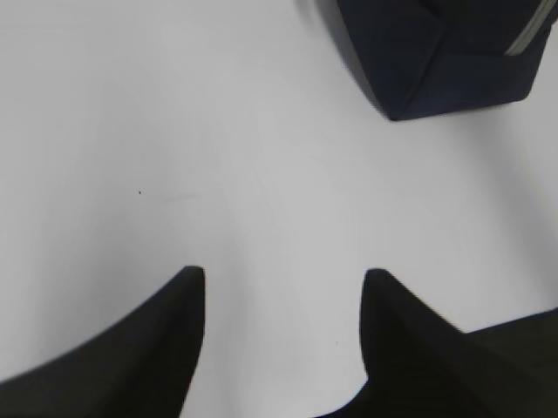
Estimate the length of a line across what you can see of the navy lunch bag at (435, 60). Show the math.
True size ≈ 16.5 cm
Edges: (343, 60), (540, 60)
Apparent size = 540 − 343 = 197 px
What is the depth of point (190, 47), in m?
0.410
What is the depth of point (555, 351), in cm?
31.3
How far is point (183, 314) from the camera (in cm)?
9.5
